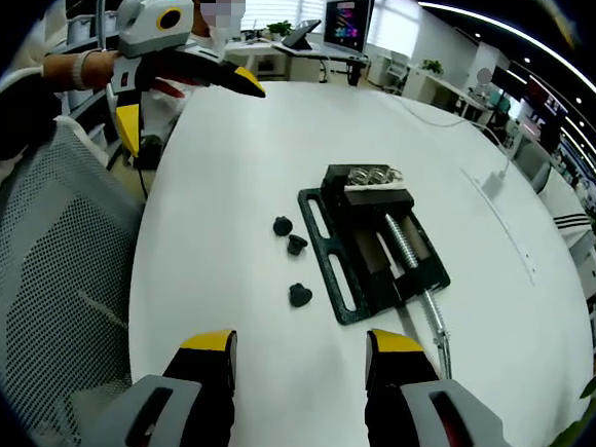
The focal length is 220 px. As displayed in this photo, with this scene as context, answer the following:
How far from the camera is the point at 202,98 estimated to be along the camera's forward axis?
17.35 inches

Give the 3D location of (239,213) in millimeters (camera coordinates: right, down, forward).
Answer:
(-60, -11, 221)

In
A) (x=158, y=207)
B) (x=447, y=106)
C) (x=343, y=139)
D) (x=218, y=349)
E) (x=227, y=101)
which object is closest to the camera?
(x=218, y=349)

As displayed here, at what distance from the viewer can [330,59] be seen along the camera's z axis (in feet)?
1.868

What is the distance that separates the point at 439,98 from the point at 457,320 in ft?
14.148

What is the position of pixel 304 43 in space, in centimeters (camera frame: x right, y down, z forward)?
(2.4, -61.5, 55.7)

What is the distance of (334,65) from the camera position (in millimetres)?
3301

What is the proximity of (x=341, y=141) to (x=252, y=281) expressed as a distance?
0.900 ft

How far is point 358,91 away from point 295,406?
75.3 cm

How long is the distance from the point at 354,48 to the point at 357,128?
49.8cm

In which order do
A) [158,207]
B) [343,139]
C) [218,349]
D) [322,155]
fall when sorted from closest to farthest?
[218,349], [158,207], [322,155], [343,139]

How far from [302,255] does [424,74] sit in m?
4.069

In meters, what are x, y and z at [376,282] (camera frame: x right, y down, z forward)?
(0.063, 0.046, 0.161)

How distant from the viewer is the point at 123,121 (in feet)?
0.361

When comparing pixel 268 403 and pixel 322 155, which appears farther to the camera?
pixel 322 155

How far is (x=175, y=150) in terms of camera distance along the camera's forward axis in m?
0.287

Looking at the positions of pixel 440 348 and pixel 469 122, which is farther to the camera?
pixel 469 122

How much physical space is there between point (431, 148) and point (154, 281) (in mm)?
532

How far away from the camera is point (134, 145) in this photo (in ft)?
0.382

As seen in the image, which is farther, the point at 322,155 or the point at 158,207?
the point at 322,155

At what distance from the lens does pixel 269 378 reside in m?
0.128

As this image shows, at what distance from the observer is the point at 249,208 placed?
0.227 meters

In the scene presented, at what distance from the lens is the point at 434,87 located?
8.907 ft
